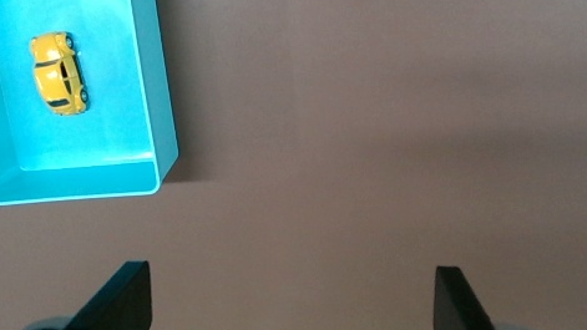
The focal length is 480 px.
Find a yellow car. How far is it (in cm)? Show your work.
Position in the image: (59, 77)
Endpoints: (46, 33), (69, 114)
Apparent span = √((69 − 46)² + (114 − 33)²) = 84 px
Physical span ≈ 10.2 cm
Depth = focal length × physical span / apparent span = 480 × 10.2 / 84 = 58.3 cm
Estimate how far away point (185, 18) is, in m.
0.61
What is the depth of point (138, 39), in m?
0.52
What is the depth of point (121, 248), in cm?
67.1
